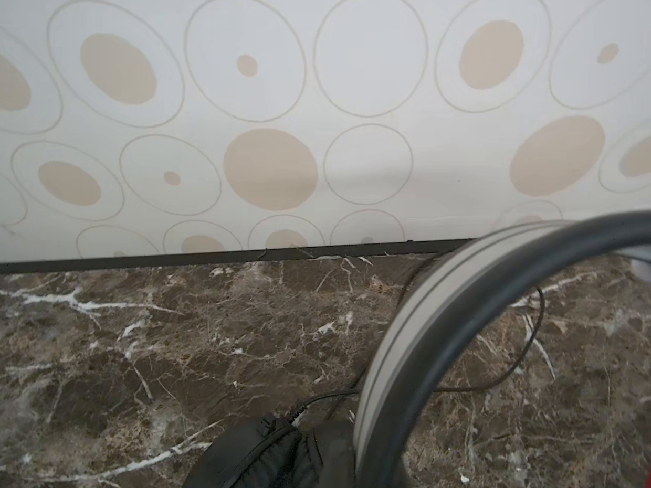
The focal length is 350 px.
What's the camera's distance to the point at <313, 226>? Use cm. Roughly 47.3 cm.
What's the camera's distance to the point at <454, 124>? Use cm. Roughly 36.8 cm.
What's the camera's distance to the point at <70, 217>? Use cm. Roughly 46.3 cm.
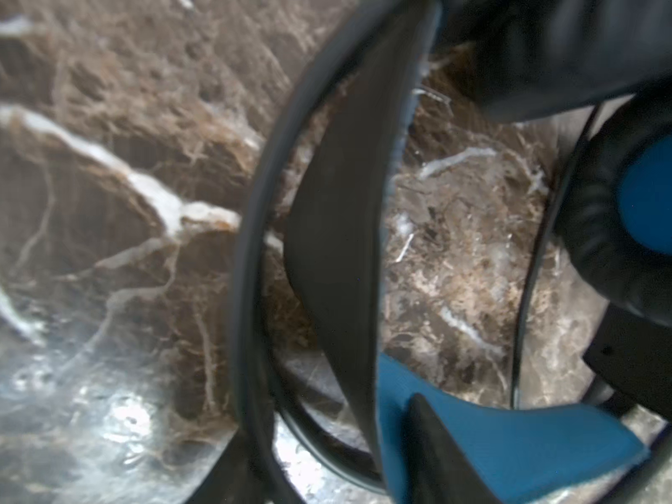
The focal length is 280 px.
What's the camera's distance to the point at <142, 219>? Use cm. Roughly 8.2 cm.
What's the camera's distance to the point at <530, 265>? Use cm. Roughly 13.8 cm.
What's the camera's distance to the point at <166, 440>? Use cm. Roughly 9.0 cm.
